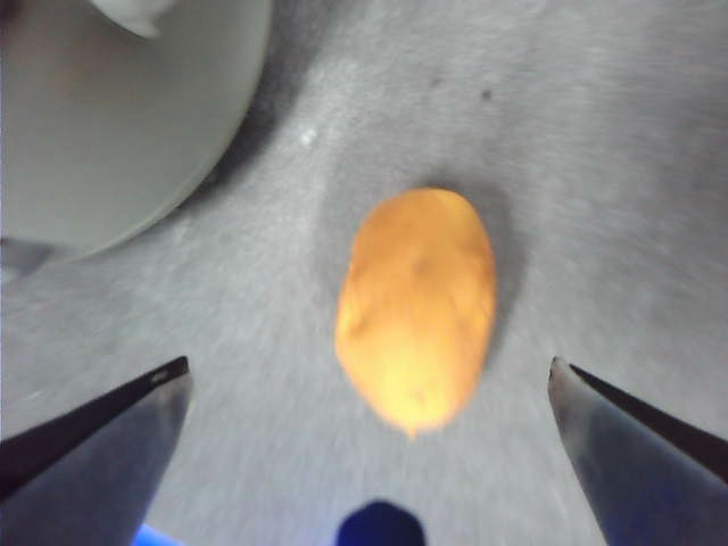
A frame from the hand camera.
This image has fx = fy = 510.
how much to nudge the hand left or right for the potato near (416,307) Right by 16 mm.
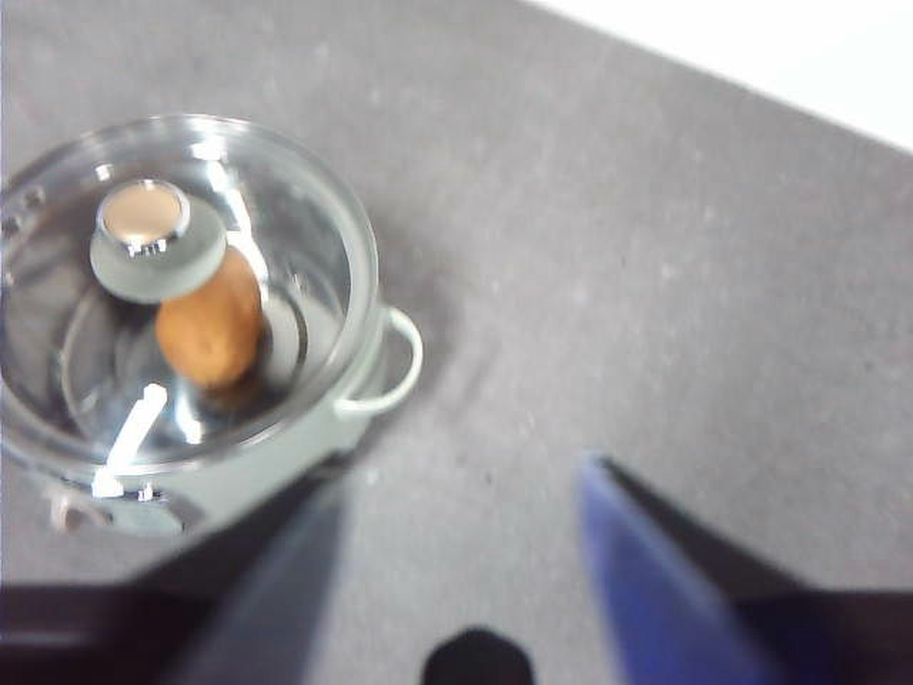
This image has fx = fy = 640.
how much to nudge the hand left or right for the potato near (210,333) Left by 160 mm.
